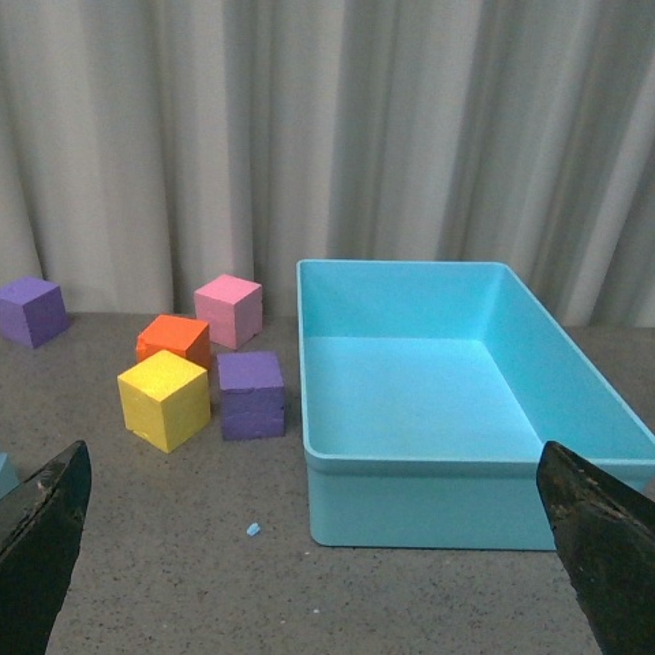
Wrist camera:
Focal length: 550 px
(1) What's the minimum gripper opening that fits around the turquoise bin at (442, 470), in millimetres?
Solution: Roughly 288 mm.
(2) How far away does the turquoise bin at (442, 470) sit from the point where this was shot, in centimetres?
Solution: Roughly 35.1 cm.
